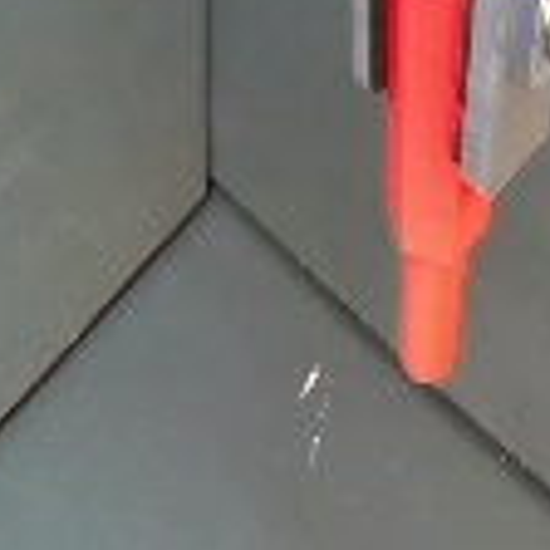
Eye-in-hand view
What's the additional depth of point (125, 105) compared with point (370, 537)?
1: 53 mm
2: 83 mm
2
What's the distance between point (267, 292) and point (488, 311)?
1: 513 mm
2: 264 mm
3: 136 mm
4: 995 mm
3
Let me know whether point (189, 218) is farther from the camera than 710 mm.
1: No
2: Yes
1
What depth does the camera see point (85, 120) at?
1: 909 mm
2: 236 mm
3: 463 mm
4: 120 mm
3
